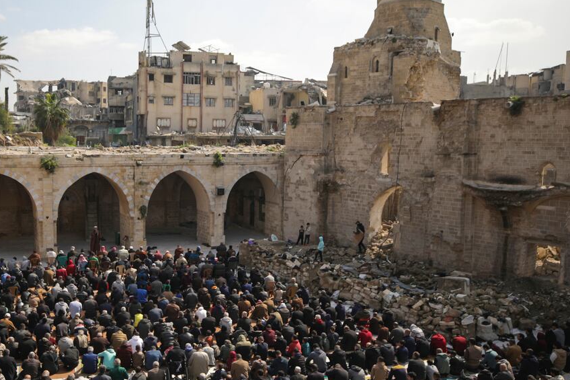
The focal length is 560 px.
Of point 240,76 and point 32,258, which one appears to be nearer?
point 32,258

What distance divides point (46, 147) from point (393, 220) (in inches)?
684

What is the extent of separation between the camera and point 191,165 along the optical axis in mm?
24802

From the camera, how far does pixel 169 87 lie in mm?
42449

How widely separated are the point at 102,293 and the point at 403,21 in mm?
18962

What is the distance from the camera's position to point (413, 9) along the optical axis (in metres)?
26.7

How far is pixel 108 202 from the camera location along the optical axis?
26.7 metres

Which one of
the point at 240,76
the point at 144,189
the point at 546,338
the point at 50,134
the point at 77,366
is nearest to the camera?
the point at 77,366

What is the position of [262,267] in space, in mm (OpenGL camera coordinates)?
(-924, -2942, -21589)

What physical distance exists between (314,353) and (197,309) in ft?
12.1

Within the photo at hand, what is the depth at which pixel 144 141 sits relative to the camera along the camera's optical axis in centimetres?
4203

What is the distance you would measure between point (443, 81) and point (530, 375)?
16578 mm

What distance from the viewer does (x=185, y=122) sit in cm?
4332

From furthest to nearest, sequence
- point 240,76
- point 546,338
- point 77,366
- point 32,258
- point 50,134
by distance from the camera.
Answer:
point 240,76
point 50,134
point 32,258
point 546,338
point 77,366

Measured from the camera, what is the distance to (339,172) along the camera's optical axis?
2486 centimetres

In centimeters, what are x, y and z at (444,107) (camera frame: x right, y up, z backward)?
(546, 290, -2101)

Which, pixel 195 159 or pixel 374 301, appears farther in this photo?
pixel 195 159

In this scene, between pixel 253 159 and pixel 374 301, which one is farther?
pixel 253 159

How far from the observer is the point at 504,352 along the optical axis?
1354cm

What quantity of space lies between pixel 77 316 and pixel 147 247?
981 centimetres

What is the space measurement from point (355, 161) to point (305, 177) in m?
2.60

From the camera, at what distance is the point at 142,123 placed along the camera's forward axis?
139 ft

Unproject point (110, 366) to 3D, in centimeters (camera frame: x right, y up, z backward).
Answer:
(-358, -363, -1112)
